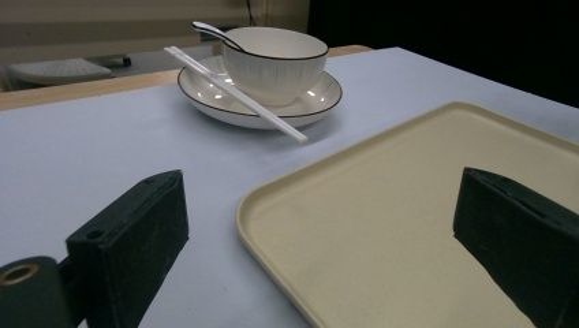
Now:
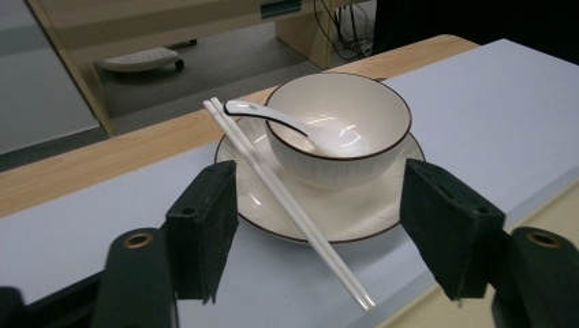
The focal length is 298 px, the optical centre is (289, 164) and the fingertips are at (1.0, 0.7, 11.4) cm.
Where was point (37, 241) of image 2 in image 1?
out of view
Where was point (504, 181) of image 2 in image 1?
[395, 112]
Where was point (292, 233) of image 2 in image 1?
[244, 111]
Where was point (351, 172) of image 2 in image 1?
[287, 73]
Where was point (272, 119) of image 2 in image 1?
[228, 38]
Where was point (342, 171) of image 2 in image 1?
[281, 71]
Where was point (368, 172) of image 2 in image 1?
[299, 78]
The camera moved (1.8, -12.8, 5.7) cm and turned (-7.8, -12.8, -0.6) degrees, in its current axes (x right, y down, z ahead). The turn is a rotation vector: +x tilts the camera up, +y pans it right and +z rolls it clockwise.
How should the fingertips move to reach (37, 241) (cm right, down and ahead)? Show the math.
Match in image 1: out of view, so can't triangulate
Depth ≈ 23.8 cm
Right of the camera ≈ -20.4 cm
Down from the camera ≈ 6.2 cm
Offset = (right, down, depth) − fingertips = (-20.4, 6.2, 23.8) − (1.0, 0.7, 11.4) = (-21.4, 5.5, 12.4) cm
Between the fingers? no
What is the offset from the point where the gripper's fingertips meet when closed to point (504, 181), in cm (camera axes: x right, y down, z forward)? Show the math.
Match in image 1: (395, 112)
Lens distortion: small
Corrected for the turn = (395, 112) rotated by (7.8, 12.8, 0.6) degrees = (485, 61)
Shift in y = 61 − 181 = -120 px
Pixels from centre = 61 − 164 = -103 px
Depth = (focal length × move down − pixels from centre × move ahead) ÷ shift = (298 × (-12.8) − (-103) × 5.7) ÷ (-120) = (-3814.4 − (-587.1)) ÷ (-120) = -3227.3 ÷ (-120) = 26.9 cm
Right of the camera ≈ 19.7 cm
Down from the camera ≈ 1.5 cm
Offset = (right, down, depth) − fingertips = (19.7, 1.5, 26.9) − (1.0, 0.7, 11.4) = (18.7, 0.8, 15.5) cm
Between the fingers? no
